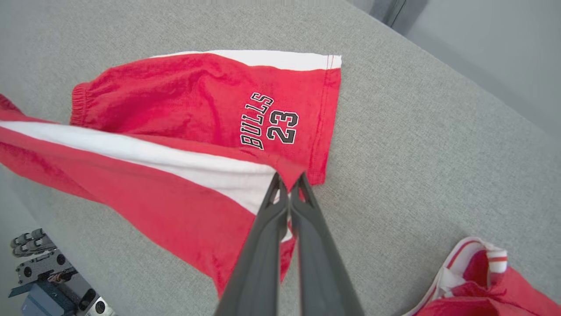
The distance between the lens and pixel (x=374, y=294) is 8.6in.
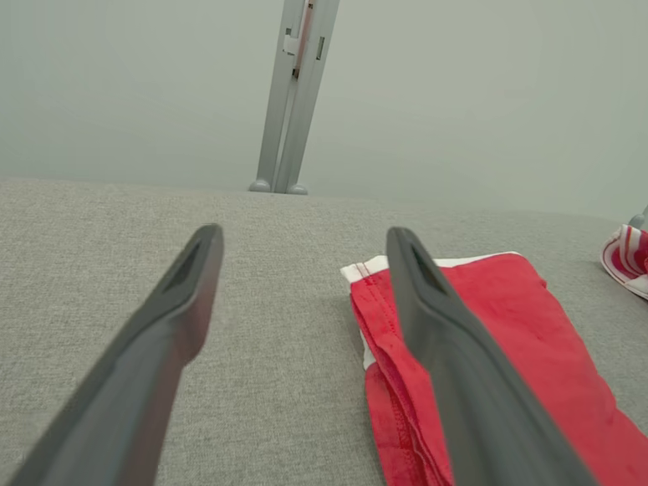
The distance between the lens and pixel (x=554, y=34) is 29.2in.
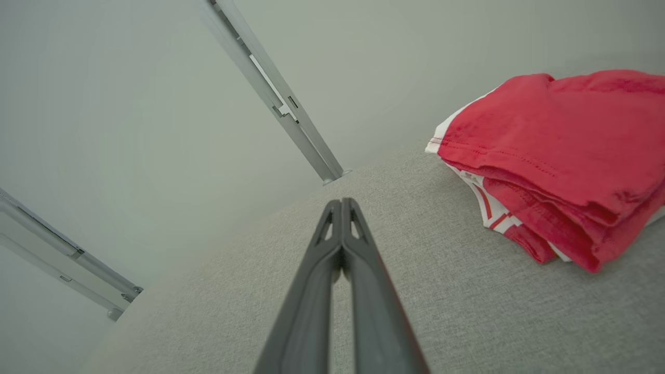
The distance between the lens and pixel (x=479, y=153) is 8.4in.
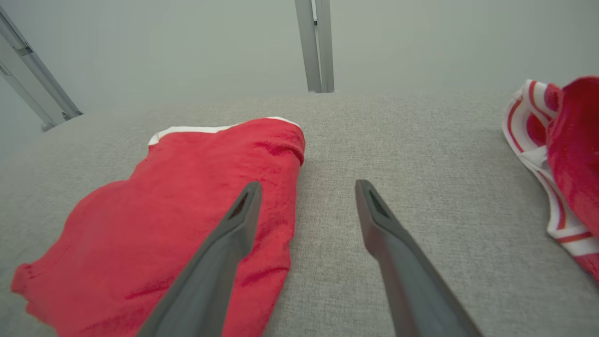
The distance between the lens and pixel (x=162, y=109) is 15.8in.
